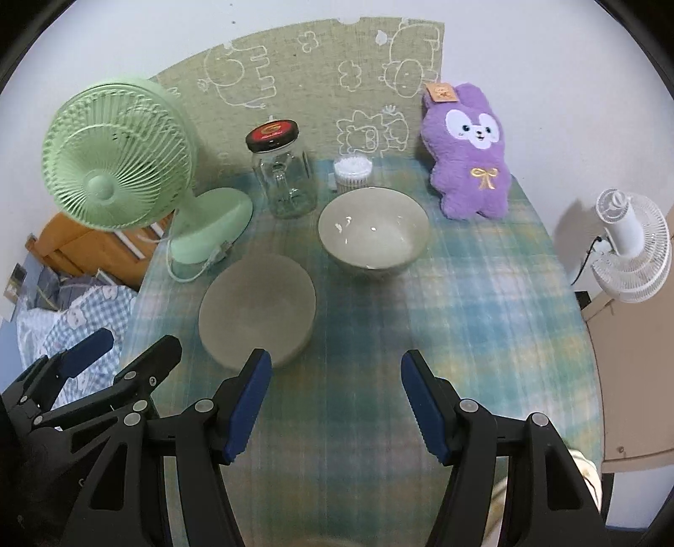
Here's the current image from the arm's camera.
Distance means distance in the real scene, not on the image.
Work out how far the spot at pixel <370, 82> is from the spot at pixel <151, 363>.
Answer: roughly 43.6 cm
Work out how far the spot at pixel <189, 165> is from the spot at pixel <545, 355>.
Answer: roughly 47.5 cm
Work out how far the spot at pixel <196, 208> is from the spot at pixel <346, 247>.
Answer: roughly 26.4 cm
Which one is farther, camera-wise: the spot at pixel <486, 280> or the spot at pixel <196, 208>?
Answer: the spot at pixel <196, 208>
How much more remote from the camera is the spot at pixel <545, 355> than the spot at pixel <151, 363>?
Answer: roughly 13.0 cm
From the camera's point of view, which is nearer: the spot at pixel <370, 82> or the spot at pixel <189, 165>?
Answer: the spot at pixel <189, 165>
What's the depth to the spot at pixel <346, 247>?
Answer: roughly 30.2 cm
